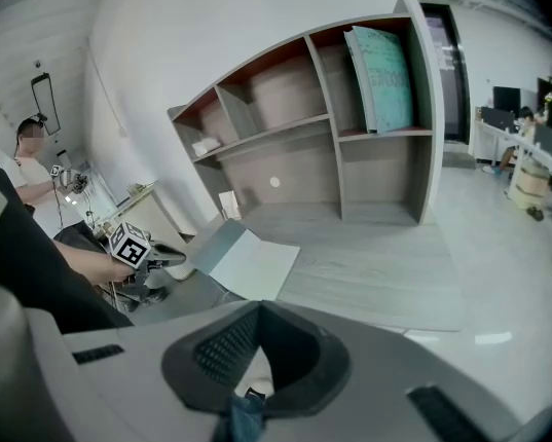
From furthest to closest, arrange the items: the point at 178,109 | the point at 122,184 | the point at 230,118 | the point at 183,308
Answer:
the point at 122,184
the point at 178,109
the point at 230,118
the point at 183,308

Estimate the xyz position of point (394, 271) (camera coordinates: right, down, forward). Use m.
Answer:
(0.294, 0.123, 0.326)

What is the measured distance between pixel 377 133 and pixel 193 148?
72.6cm

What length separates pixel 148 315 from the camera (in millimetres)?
406

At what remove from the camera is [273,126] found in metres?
0.54

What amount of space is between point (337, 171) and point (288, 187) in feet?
0.75

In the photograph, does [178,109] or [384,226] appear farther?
[178,109]

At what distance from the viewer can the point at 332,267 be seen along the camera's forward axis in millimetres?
397

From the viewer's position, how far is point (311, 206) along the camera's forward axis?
662 millimetres

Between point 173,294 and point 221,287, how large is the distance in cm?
21.4

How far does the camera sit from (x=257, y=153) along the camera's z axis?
646 millimetres

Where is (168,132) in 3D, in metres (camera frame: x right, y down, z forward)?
(-0.652, -0.557, 0.748)

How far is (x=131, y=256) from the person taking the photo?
251 millimetres

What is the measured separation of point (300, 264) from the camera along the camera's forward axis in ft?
1.43

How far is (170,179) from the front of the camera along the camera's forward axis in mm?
1055

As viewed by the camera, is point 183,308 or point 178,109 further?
point 178,109

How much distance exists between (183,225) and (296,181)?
1392mm
